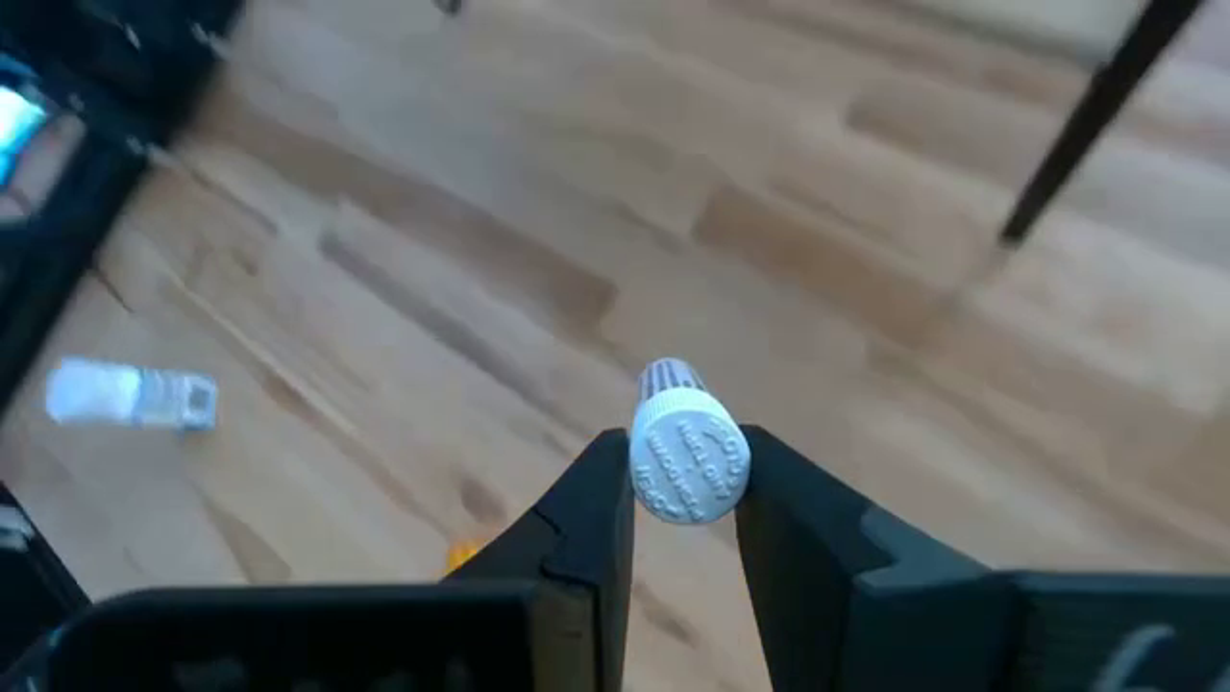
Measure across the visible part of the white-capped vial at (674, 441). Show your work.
Actual span ~ 1.8 cm
Edges: (631, 441), (746, 441)
Span in pixels = 746 - 631 = 115 px
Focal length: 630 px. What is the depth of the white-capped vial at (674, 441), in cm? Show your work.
Depth = focal length * actual span / span in pixels = 630 * 1.8 / 115 = 9.9 cm
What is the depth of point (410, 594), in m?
0.035
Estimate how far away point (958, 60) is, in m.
0.326
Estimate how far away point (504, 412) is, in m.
0.374
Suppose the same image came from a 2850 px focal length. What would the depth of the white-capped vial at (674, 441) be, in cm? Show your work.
Depth = focal length * actual span / span in pixels = 2850 * 1.8 / 115 = 44.6 cm
